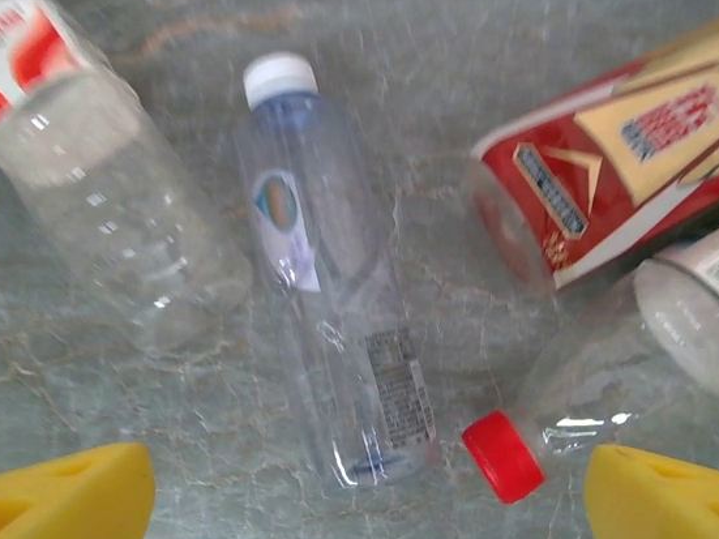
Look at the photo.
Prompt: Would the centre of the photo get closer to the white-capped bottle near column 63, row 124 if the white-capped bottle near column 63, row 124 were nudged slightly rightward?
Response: Yes

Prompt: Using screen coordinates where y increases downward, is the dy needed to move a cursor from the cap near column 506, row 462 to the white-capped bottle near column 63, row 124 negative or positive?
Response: Negative

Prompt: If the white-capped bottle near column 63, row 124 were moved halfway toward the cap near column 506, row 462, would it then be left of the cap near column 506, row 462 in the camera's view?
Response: Yes

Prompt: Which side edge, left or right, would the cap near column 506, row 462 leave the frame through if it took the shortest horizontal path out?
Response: Right

